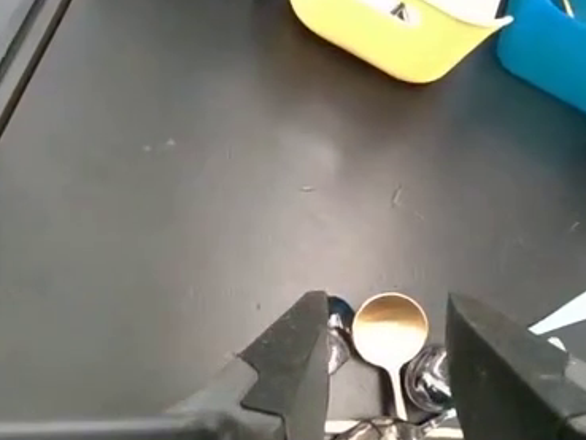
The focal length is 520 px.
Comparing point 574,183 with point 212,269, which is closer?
point 212,269

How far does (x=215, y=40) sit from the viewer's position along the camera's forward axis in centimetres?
33.7

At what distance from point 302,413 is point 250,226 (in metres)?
0.226

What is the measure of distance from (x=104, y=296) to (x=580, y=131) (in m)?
0.352

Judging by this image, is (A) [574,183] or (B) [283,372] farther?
(A) [574,183]

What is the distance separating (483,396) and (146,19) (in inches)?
12.45

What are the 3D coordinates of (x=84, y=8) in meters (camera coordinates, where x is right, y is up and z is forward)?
(-0.123, 0.126, 0.324)

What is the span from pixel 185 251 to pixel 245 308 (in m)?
0.044

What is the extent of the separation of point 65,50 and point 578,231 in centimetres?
34.5

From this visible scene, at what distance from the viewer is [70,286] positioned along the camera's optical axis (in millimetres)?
258

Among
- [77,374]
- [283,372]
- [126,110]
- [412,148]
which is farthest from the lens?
[412,148]

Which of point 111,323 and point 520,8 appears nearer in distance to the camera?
point 111,323

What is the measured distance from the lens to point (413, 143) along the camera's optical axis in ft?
1.115

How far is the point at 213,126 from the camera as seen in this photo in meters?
0.312

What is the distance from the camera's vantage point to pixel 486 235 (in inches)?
12.74

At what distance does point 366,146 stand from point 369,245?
0.221 feet

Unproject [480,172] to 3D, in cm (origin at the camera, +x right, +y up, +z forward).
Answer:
(12.8, 3.2, 34.3)

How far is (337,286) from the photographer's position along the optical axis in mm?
288

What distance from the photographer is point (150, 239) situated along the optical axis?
0.276m

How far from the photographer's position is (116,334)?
10.00 inches

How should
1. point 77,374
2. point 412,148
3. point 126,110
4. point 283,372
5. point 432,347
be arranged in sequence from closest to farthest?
1. point 283,372
2. point 77,374
3. point 432,347
4. point 126,110
5. point 412,148

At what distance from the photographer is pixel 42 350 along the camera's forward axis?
0.245 m

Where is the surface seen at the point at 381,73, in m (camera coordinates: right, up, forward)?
(0.062, 0.101, 0.358)
